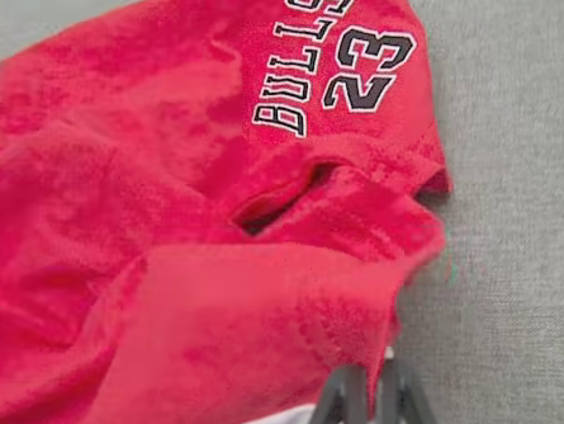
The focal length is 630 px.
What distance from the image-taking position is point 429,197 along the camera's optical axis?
0.687ft

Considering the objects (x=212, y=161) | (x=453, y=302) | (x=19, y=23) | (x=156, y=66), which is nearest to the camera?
(x=453, y=302)

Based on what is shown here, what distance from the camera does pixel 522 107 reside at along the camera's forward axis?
222 mm

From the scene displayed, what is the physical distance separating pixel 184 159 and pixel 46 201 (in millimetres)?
50

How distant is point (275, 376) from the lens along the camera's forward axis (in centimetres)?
13.2

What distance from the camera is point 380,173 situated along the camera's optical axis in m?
0.19

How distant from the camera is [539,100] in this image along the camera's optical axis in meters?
0.22

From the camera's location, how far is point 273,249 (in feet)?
0.49

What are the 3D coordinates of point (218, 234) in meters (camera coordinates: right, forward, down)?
(-0.019, 0.192, 0.007)

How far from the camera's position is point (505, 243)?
0.19 meters

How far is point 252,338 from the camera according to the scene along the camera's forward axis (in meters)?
0.13

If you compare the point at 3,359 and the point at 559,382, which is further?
the point at 3,359

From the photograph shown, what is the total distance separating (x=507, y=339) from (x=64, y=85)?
0.687 feet

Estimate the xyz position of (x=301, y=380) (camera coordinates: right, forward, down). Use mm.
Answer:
(4, 131, 36)

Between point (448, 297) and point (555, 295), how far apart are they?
0.03m

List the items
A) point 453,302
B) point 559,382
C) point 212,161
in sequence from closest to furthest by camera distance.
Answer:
point 559,382
point 453,302
point 212,161

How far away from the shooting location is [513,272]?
178 millimetres

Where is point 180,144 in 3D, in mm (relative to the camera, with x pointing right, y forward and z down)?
(-37, 242, -24)

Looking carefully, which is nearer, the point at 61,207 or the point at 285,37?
the point at 61,207

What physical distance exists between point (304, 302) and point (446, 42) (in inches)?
6.83

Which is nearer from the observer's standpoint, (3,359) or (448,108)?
(3,359)

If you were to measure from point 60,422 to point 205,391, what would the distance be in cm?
6.5

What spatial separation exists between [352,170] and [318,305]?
72mm
